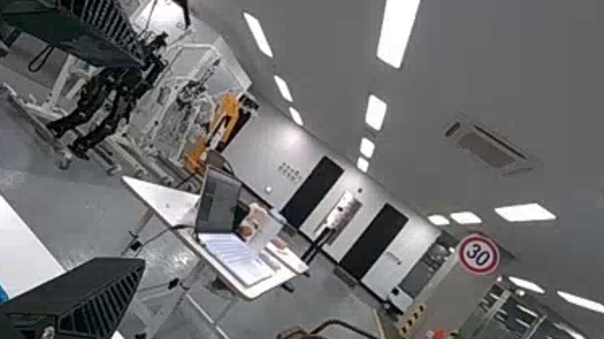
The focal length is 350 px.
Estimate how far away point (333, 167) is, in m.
8.509
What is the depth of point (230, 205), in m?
1.401
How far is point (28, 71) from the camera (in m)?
4.470
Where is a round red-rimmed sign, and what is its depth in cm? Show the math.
Location: (478, 252)
Endpoints: (459, 255), (498, 255)
Span in pixels = 498 - 459 = 39 px
Real span: about 46.8 cm
Depth = focal length * real span / span in pixels = 350 * 46.8 / 39 = 420.0 cm
